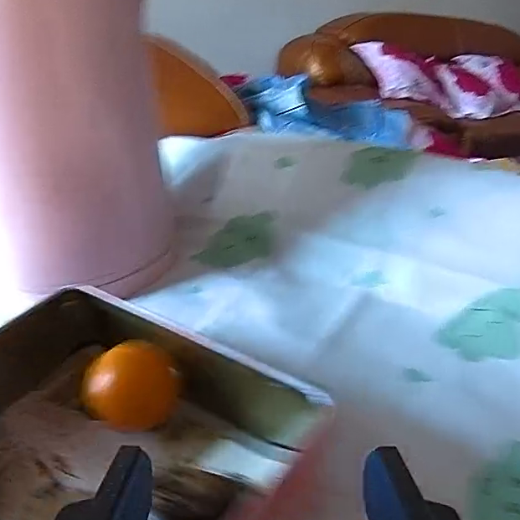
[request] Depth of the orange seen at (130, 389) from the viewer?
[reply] 20.6 centimeters
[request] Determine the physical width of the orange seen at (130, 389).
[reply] 4.0 centimeters
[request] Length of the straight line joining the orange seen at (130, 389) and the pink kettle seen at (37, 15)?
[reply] 19.6 centimeters
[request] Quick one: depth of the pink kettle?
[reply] 21.2 centimeters
